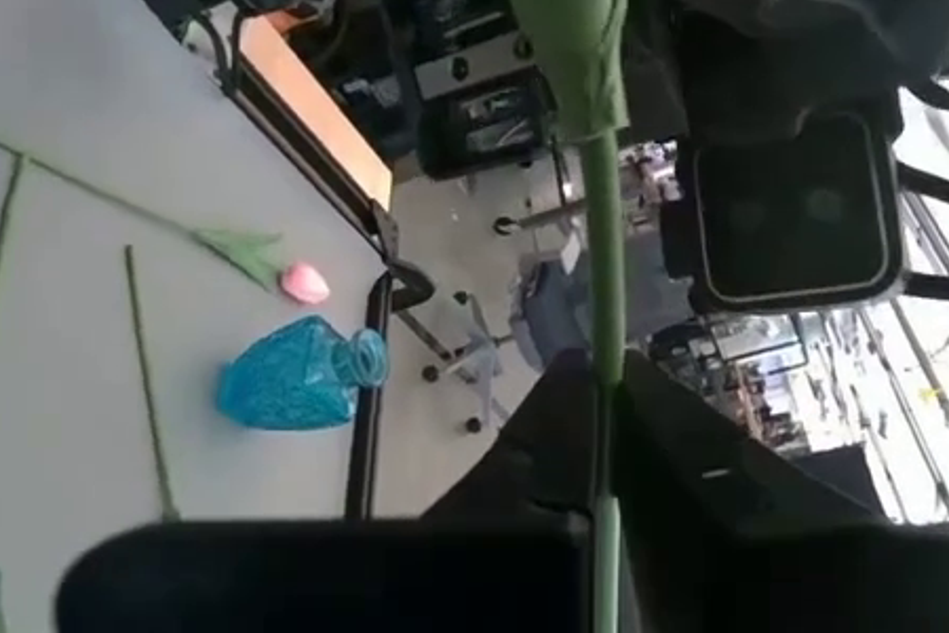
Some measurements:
the blue vase grip opening - 85 millimeters
the blue vase len - 131 millimeters
camera-nearest of the thin stem and the small pink bud - the thin stem
